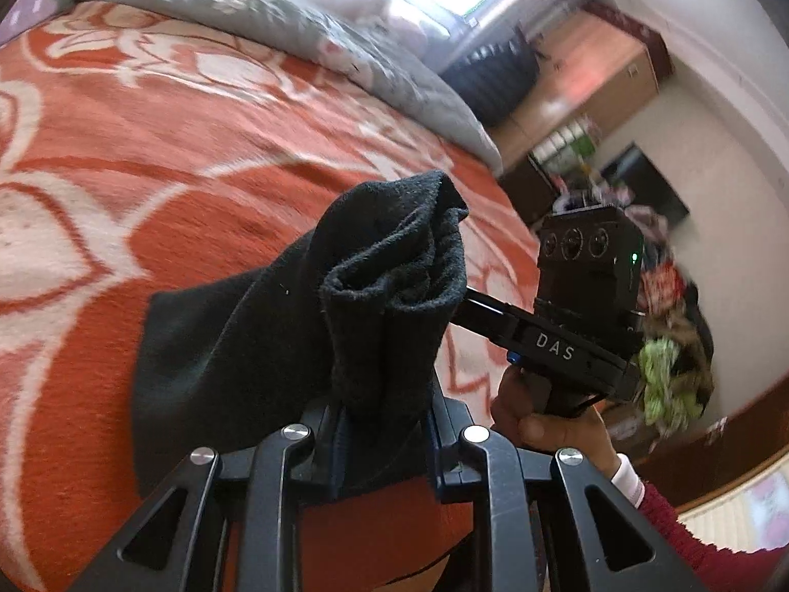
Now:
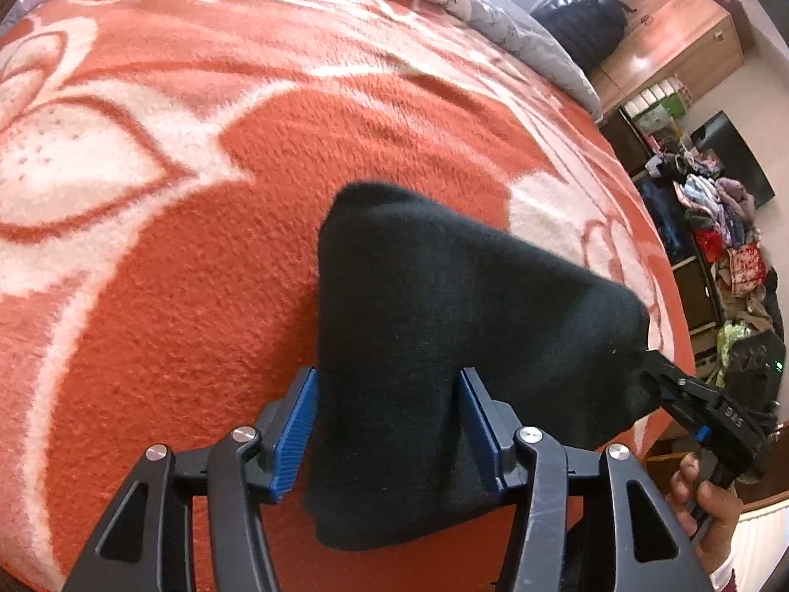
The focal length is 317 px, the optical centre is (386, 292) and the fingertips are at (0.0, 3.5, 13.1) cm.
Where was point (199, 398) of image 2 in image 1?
[121, 429]
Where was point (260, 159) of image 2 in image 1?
[156, 260]
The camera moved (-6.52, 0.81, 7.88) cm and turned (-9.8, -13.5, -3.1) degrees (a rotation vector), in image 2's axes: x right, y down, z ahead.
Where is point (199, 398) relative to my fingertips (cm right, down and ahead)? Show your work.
Same point in image 1: (121, 429)
Lens distortion: too large to triangulate
Depth by eye ≈ 12.7 cm
Right of the camera ≈ -9.0 cm
Down from the camera ≈ 5.1 cm
Offset = (right, down, depth) - fingertips = (-9.0, 5.1, 12.7) - (0.0, 3.5, 13.1) = (-9.0, 1.6, -0.4) cm
Would closing now pinch that exact spot? no
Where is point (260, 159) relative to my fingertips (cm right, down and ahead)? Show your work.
Same point in image 1: (156, 260)
Lens distortion: too large to triangulate
Depth by eye ≈ 19.6 cm
Right of the camera ≈ -8.8 cm
Down from the camera ≈ -9.3 cm
Offset = (right, down, depth) - fingertips = (-8.8, -9.3, 19.6) - (0.0, 3.5, 13.1) = (-8.8, -12.8, 6.5) cm
Would closing now pinch that exact spot? no
